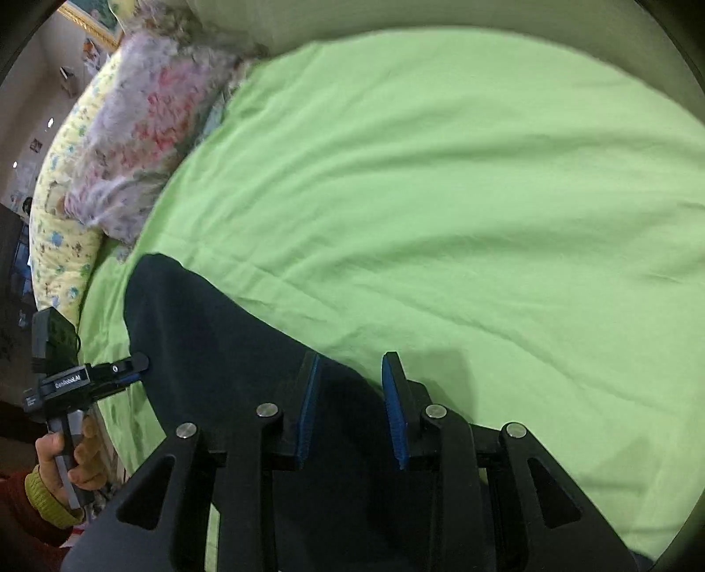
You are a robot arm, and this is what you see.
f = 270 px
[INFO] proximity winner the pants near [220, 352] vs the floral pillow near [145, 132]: pants
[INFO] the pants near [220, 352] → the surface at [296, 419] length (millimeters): 112
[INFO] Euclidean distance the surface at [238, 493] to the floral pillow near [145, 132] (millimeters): 440
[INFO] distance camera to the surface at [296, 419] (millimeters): 78
